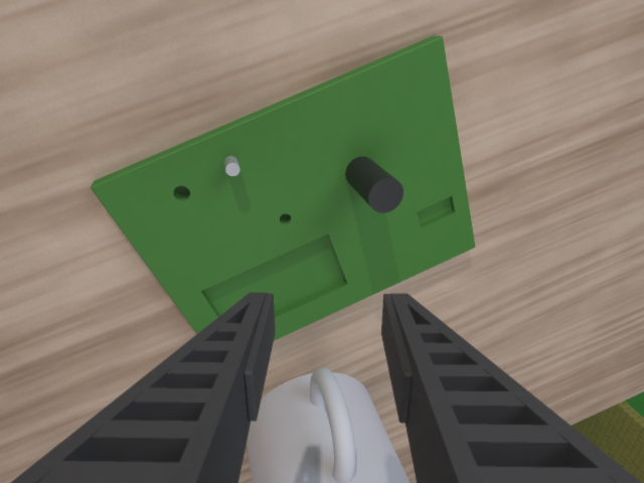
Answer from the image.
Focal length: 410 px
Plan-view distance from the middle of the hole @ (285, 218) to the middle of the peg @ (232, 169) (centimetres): 4
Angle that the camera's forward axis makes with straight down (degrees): 32
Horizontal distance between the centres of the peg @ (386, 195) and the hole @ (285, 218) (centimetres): 4
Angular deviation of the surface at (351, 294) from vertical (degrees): 90
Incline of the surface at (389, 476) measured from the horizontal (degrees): 90
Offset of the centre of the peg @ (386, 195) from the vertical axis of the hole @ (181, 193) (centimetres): 8
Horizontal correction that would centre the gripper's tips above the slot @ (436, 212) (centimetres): 9
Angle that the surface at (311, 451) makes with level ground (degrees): 90
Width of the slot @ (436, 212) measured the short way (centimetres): 1
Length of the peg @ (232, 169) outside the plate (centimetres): 1
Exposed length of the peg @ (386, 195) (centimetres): 3
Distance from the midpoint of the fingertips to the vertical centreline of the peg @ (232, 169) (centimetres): 2
